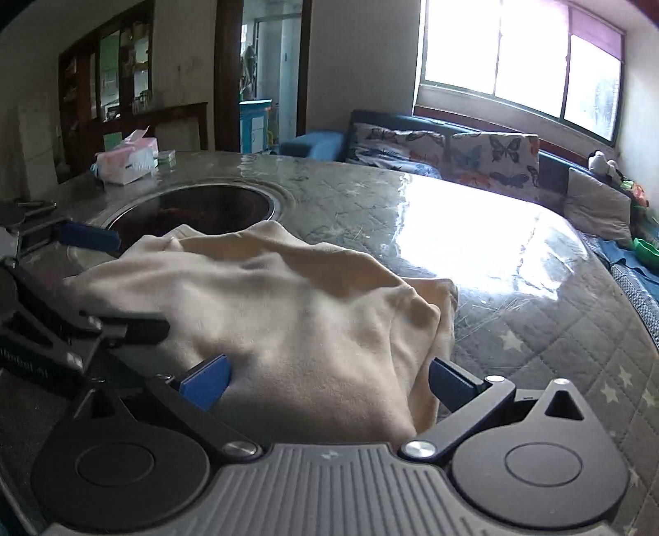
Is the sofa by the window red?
No, the sofa by the window is blue.
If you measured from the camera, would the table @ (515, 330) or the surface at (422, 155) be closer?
table @ (515, 330)
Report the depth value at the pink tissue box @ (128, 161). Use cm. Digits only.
46.5
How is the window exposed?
Overexposed and washed out
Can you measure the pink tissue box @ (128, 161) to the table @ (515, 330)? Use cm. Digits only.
66.1
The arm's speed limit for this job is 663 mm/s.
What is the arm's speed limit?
The arm's speed limit is 663 mm/s.
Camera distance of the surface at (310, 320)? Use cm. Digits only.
18.7
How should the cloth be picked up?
Pinch a fold and lift gently
